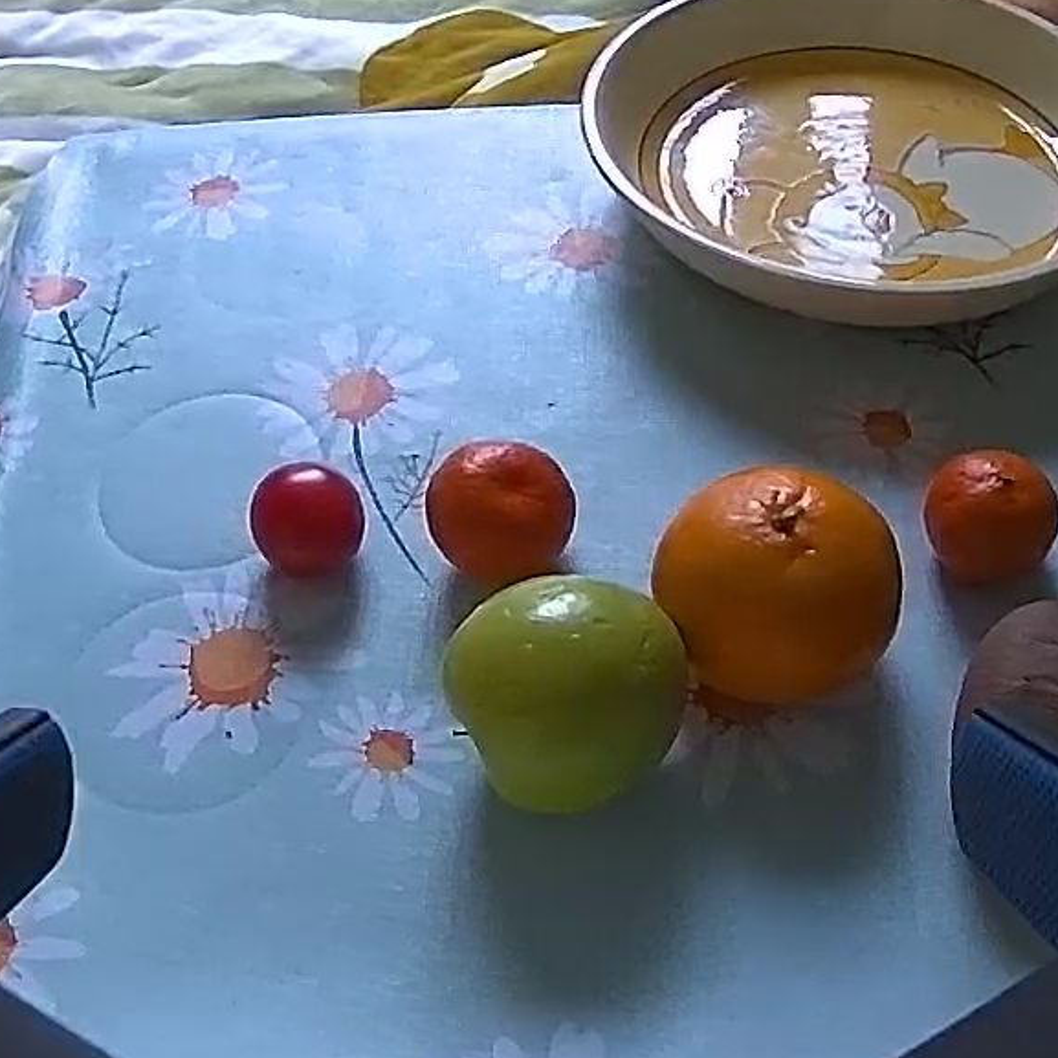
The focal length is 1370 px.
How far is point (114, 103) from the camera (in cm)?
90.3
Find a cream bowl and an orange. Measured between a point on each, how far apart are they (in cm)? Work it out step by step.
Cream bowl: at (699, 35), depth ≈ 50.6 cm
Orange: at (771, 565), depth ≈ 30.4 cm
Difference across the image ≈ 17.8 cm
Depth difference = 50.6 - 30.4 = 20.2 cm
Straight-line distance = √(difference across the image² + depth difference²) = √(17.8² + 20.2²) = 26.9 cm
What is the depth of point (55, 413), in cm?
42.2
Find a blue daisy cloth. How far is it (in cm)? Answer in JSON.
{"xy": [292, 888], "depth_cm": 30.3}
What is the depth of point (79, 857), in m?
0.311
